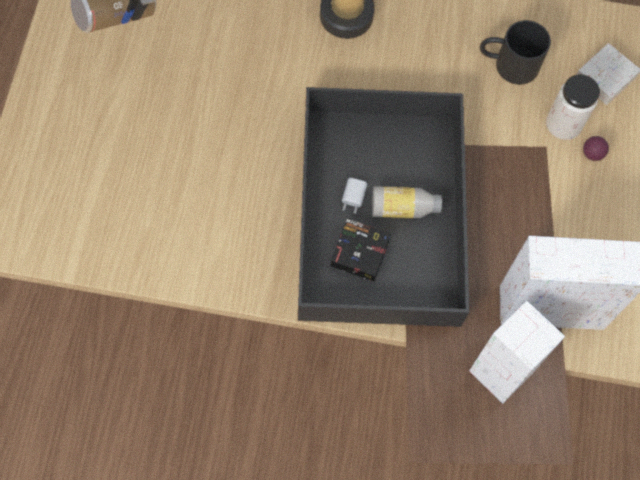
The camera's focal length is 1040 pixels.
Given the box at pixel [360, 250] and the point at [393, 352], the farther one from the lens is the point at [393, 352].
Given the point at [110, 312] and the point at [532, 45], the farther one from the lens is the point at [110, 312].
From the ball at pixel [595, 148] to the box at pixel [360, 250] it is 0.43 meters.
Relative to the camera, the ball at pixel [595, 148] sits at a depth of 1.73 meters.
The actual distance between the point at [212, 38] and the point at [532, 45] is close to 0.56 meters.
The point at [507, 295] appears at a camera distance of 1.61 meters.
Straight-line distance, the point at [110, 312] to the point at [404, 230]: 0.89 meters.
